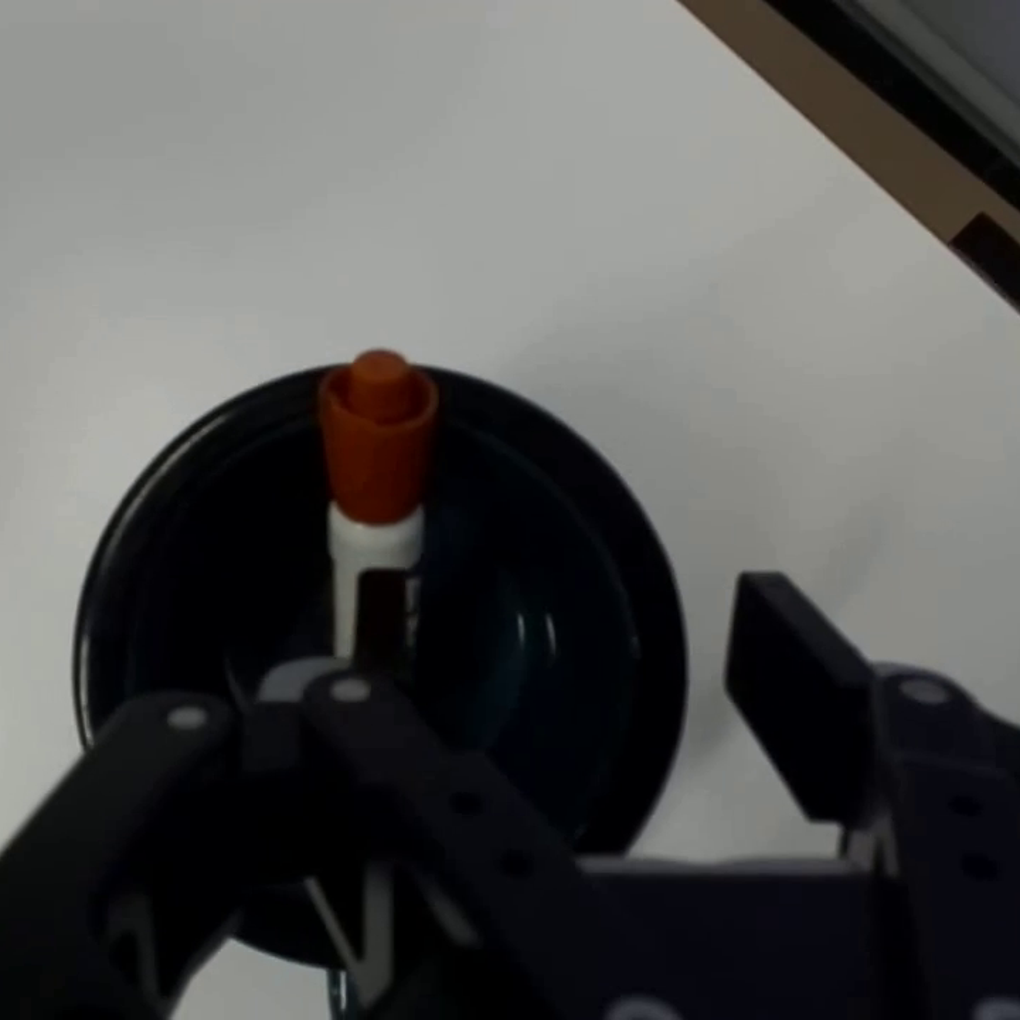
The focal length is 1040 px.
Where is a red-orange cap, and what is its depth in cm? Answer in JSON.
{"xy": [380, 398], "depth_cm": 16.1}
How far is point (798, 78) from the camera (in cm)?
109.9
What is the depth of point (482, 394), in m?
0.18
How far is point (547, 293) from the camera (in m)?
0.28
